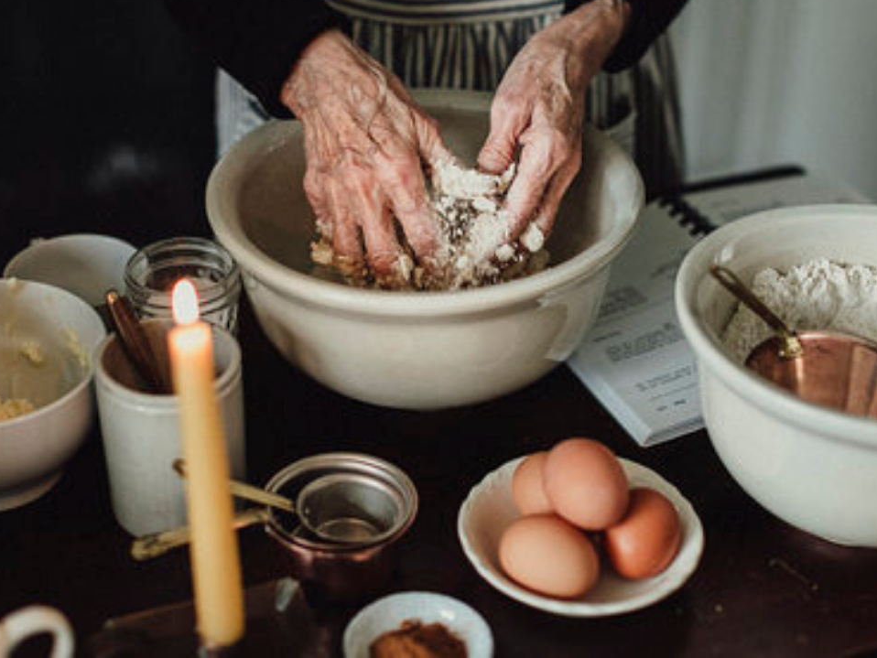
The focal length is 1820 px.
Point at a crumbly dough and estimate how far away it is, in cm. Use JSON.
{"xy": [457, 240], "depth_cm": 118.4}
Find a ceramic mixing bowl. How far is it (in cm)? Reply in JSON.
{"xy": [424, 320], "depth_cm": 109.0}
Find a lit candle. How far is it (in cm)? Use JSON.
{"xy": [206, 476], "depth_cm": 90.3}
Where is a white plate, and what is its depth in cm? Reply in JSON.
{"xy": [609, 586], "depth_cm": 103.6}
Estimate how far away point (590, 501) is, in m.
1.020
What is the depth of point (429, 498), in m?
1.118
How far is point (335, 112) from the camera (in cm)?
121.0
